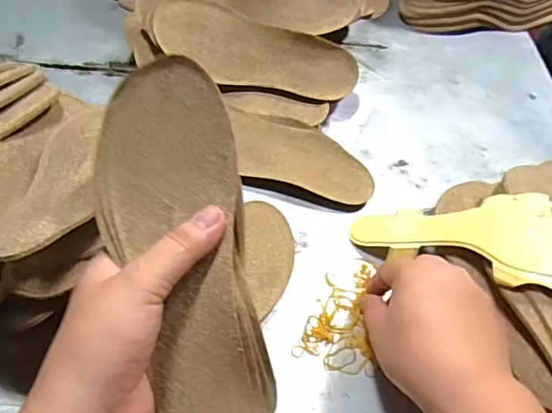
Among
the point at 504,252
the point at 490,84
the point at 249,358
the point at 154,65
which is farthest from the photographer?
the point at 490,84

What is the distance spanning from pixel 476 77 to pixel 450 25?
0.105 meters

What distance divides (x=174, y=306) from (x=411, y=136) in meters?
0.455

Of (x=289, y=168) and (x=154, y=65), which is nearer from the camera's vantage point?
(x=154, y=65)

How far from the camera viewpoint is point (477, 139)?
696 mm

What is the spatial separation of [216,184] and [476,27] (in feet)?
2.135

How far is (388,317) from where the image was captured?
430 millimetres

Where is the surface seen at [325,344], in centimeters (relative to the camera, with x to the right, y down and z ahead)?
(4.3, 12.6, 48.8)

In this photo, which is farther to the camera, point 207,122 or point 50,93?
point 50,93

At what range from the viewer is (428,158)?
0.665 meters

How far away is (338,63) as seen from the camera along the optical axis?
2.075ft

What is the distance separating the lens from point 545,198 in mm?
486

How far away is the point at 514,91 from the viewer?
0.764 m

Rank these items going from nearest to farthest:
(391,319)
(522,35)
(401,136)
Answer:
(391,319) → (401,136) → (522,35)

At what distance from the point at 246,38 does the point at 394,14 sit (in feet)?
1.001

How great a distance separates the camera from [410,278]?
42.2 cm

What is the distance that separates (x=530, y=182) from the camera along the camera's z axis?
53.2 cm

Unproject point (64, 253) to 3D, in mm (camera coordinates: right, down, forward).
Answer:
(-158, 35, 375)

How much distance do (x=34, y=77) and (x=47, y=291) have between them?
0.230 meters

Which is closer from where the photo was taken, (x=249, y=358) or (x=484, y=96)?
(x=249, y=358)

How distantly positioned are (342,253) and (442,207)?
11.0 centimetres

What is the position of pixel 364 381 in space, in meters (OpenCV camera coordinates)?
(0.075, 0.154, 0.475)

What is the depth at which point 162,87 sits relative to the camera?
1.106ft
